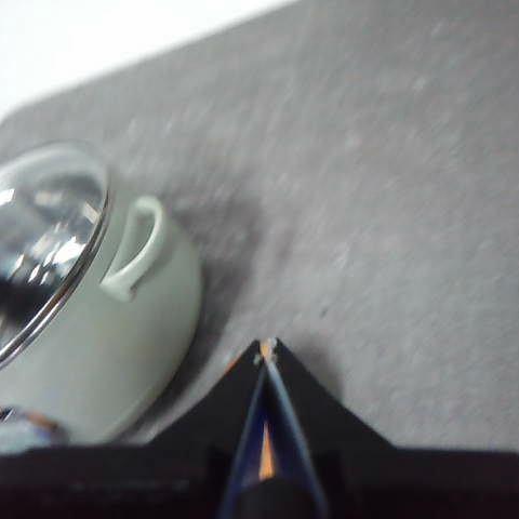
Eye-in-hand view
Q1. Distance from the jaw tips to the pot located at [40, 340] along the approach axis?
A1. 14.1 cm.

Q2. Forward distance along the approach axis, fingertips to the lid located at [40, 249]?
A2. 30.2 cm.

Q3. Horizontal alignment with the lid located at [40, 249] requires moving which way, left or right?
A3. Left.

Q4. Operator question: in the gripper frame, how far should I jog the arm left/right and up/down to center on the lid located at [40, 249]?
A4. 20.5 cm to the left, 8.1 cm down.

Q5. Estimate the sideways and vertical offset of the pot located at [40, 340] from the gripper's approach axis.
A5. 13.5 cm to the left, 8.0 cm down.

